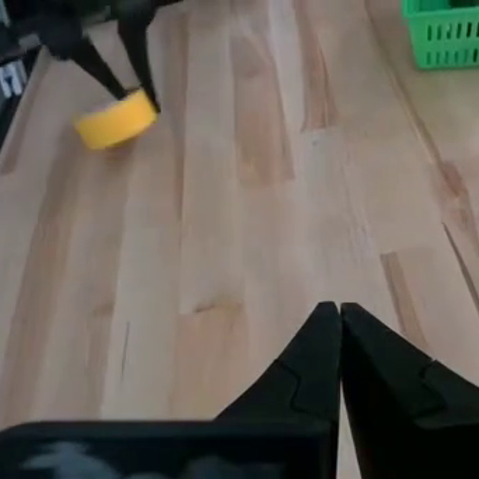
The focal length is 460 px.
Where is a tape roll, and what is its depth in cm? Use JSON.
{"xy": [115, 123], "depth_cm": 36.4}
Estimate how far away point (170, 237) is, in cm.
32.7
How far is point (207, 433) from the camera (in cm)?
3.4
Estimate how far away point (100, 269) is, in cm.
32.2
